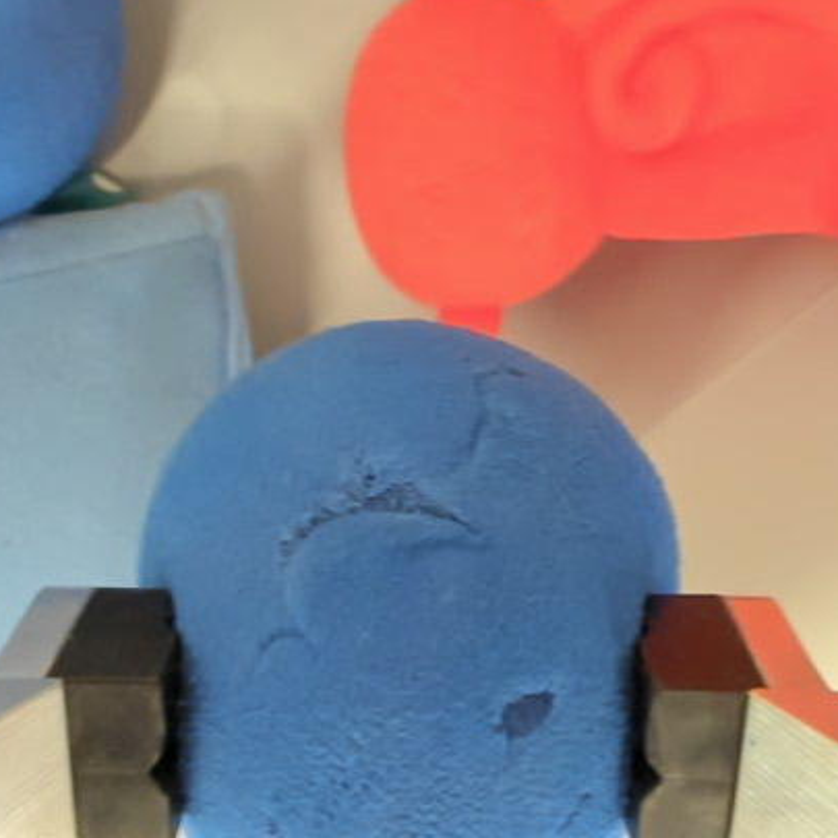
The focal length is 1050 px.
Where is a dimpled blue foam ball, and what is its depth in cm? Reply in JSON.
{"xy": [410, 536], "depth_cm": 9.5}
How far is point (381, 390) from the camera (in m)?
0.102
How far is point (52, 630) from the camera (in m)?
0.097
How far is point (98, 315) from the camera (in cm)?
15.5
